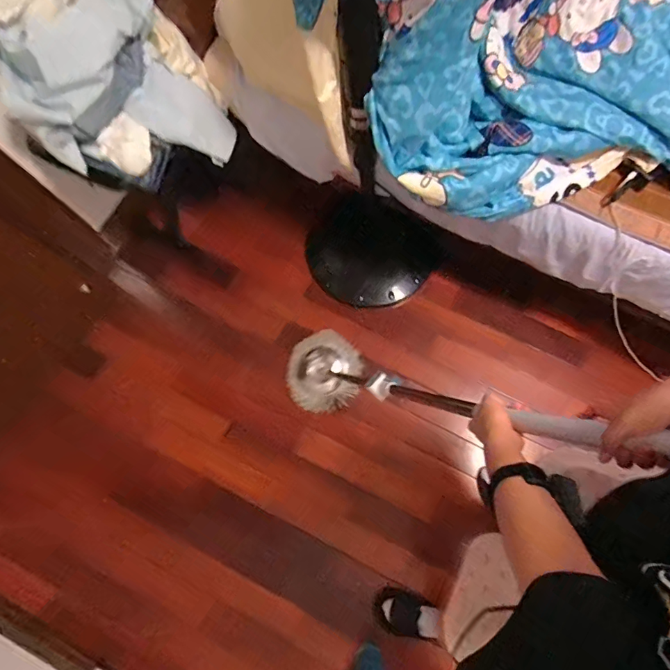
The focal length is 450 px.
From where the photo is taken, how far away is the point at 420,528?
1297mm

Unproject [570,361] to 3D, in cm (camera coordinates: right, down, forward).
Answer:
(77.5, 8.9, 138.4)

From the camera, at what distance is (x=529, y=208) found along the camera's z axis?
39.21 inches

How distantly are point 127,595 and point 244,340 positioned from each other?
89.9cm

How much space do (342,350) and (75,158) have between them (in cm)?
85.2

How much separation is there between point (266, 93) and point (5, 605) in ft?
5.135

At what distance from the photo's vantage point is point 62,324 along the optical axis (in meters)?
1.552

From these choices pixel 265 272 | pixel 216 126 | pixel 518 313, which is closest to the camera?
pixel 216 126

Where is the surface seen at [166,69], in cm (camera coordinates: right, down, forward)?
(-40.1, -64.6, 117.5)

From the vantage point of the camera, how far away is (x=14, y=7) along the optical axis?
998mm

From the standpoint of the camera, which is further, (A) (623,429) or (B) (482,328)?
(B) (482,328)

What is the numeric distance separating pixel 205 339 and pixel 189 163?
1.979ft

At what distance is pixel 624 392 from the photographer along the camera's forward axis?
1324 mm

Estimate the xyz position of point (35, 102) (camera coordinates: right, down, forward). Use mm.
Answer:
(-676, -528, 1128)

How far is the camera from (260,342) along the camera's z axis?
1.709 m

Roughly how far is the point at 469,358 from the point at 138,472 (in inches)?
44.40

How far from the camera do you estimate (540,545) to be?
370mm

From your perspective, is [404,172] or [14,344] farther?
[14,344]

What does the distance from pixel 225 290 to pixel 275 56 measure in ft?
2.687

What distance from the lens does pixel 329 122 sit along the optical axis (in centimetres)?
100.1

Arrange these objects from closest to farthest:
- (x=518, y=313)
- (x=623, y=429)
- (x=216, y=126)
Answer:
(x=623, y=429) → (x=216, y=126) → (x=518, y=313)

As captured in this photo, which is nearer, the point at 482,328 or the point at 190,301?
the point at 482,328

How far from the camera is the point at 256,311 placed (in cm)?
170.3
